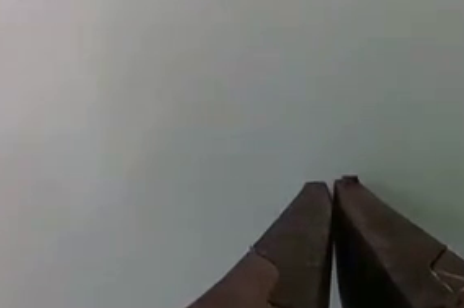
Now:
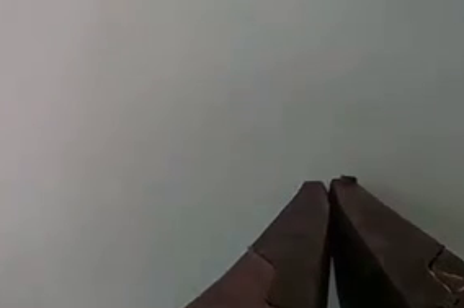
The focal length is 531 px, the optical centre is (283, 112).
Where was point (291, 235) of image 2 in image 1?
on the gripper
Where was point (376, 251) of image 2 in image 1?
on the gripper
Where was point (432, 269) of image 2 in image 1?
on the gripper
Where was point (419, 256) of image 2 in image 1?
on the gripper
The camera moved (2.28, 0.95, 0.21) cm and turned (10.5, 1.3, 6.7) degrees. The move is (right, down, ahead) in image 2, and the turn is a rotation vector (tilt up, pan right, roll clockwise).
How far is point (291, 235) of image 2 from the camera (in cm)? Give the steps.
Same point in image 1: it moves with the camera, so can't triangulate
Estimated depth ≈ 7.8 cm
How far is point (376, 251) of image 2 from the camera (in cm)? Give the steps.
Same point in image 1: it moves with the camera, so can't triangulate
Estimated depth ≈ 7.4 cm
